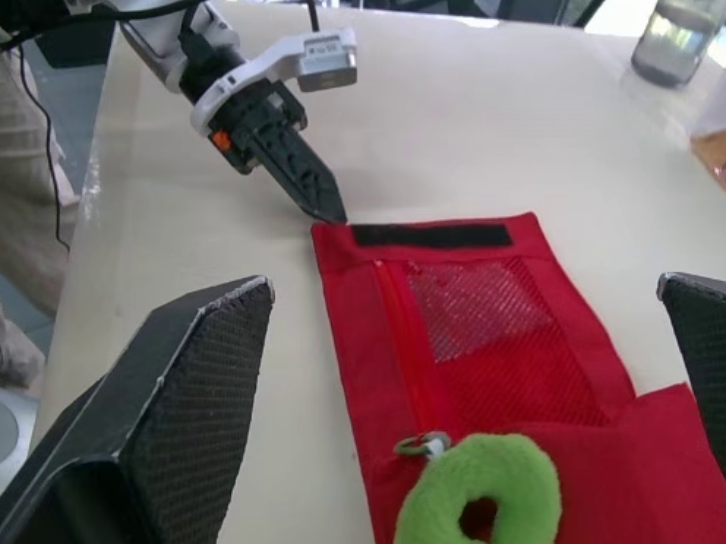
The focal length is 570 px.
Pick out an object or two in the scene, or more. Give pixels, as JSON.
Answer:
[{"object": "green ring", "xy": [476, 519]}]

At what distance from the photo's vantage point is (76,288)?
0.354 meters

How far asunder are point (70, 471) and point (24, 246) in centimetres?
98.9

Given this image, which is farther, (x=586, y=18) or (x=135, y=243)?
(x=586, y=18)

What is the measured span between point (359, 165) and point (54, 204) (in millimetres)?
642

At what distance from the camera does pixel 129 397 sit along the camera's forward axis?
0.210ft

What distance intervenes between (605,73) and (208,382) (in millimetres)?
739

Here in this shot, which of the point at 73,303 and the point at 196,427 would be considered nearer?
the point at 196,427

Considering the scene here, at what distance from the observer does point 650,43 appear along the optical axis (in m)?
0.676

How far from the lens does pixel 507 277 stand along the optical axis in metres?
0.400

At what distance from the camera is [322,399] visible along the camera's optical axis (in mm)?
321

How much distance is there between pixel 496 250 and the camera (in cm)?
42.2

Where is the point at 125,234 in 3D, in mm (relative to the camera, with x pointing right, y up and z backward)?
(-157, 25, -387)

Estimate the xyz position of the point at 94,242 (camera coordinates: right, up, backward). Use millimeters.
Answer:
(-174, 20, -380)

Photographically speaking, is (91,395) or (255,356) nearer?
(91,395)

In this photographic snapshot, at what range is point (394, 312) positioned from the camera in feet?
1.196

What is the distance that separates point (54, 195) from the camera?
0.895 metres

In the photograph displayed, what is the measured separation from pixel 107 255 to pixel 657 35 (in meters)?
0.664
